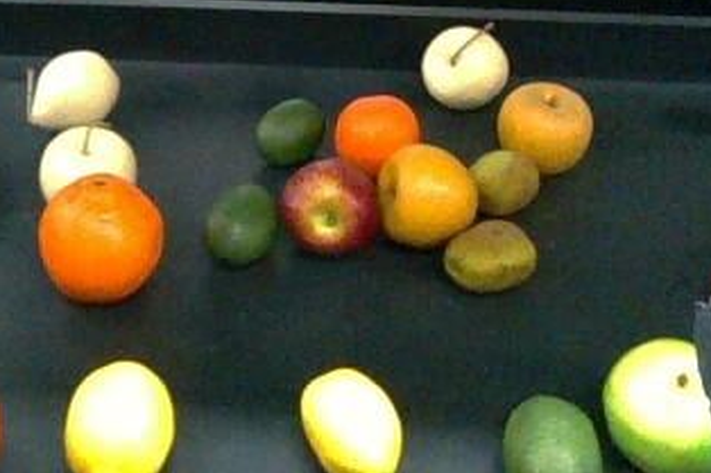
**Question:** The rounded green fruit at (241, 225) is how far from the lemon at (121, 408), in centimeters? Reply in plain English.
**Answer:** The Euclidean distance from the lemon at (121, 408) to the rounded green fruit at (241, 225) measures 21.5 cm.

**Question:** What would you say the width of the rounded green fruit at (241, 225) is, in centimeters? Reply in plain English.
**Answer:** The width across the rounded green fruit at (241, 225) works out to 5.6 cm.

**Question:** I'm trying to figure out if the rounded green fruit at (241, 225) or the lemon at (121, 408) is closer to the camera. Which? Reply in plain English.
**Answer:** Between the rounded green fruit at (241, 225) and the lemon at (121, 408), the lens is nearest to the lemon.

